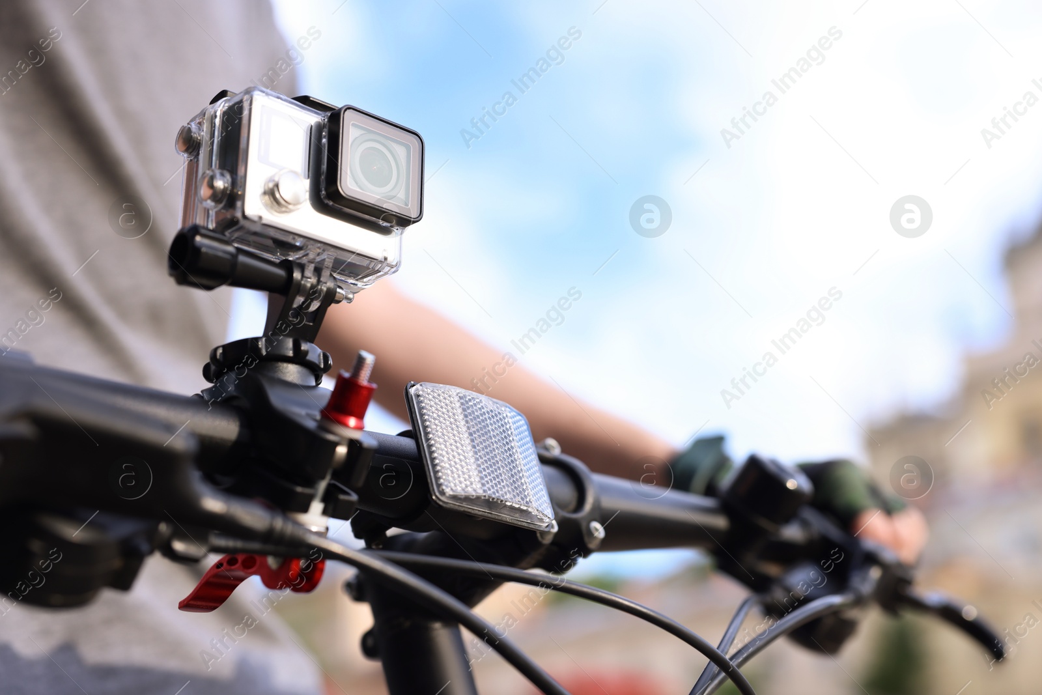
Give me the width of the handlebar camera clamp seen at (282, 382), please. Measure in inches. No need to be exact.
2 inches or so.
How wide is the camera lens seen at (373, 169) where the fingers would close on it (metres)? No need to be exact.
Just about 0.03 metres.
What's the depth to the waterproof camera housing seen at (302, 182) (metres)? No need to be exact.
About 0.31 metres.
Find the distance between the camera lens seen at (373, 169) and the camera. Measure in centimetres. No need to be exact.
33 centimetres, roughly.
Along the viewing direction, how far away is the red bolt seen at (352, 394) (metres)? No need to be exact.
Its depth is about 0.29 metres.
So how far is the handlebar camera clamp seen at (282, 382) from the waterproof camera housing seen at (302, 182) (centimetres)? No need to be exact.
~6 centimetres
